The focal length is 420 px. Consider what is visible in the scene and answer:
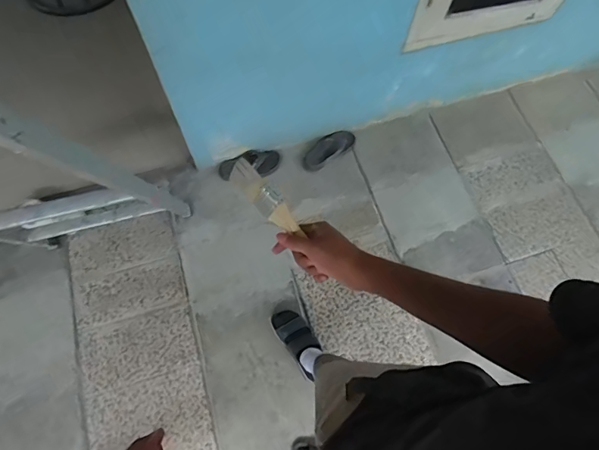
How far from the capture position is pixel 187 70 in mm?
1585

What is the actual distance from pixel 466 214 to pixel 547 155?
0.51 m

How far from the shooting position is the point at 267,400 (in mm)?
1474

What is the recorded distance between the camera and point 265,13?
5.015ft

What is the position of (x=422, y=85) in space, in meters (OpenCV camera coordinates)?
(0.529, -0.596, 1.789)

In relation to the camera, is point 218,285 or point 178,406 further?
point 218,285

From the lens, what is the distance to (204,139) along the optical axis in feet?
5.79

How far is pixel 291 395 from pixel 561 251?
47.80 inches

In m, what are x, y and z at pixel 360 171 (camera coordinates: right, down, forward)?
(0.263, -0.232, 1.826)

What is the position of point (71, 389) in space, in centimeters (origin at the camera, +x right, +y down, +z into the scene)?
(-79.4, 57.3, 149.4)

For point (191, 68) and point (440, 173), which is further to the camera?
point (440, 173)

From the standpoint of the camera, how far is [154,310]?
5.255ft

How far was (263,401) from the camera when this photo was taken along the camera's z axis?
1.48 meters

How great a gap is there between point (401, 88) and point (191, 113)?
0.89 metres

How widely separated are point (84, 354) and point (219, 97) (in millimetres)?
1100

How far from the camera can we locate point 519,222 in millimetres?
1768

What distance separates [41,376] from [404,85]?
69.77 inches

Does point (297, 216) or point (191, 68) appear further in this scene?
point (297, 216)

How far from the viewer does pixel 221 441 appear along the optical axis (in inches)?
57.34

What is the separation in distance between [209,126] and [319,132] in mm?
519

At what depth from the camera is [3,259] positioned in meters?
1.65
